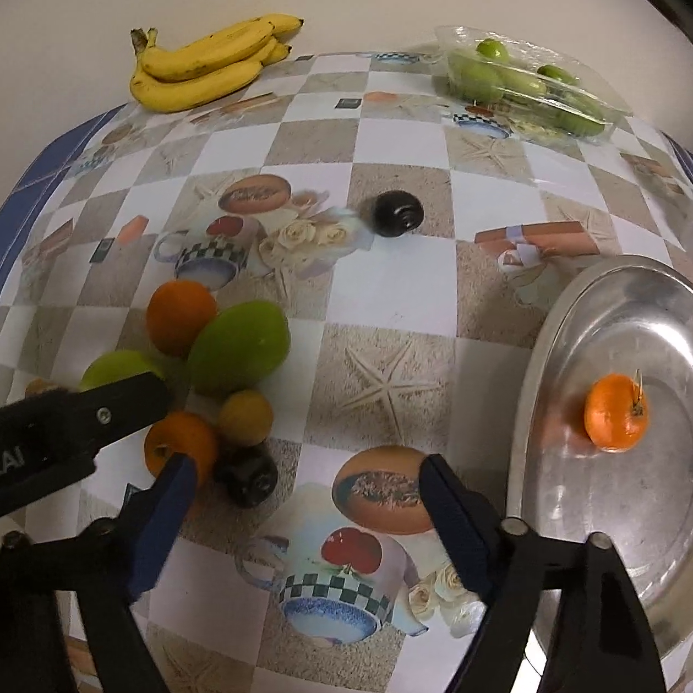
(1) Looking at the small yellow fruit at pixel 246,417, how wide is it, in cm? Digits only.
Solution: 2.4
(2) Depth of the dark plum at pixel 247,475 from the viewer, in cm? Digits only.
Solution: 13.3
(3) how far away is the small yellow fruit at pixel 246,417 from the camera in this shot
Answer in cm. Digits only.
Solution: 14.2
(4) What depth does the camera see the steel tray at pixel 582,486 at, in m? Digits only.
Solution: 0.115
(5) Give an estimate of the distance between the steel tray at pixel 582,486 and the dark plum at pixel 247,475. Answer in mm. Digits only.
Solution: 160
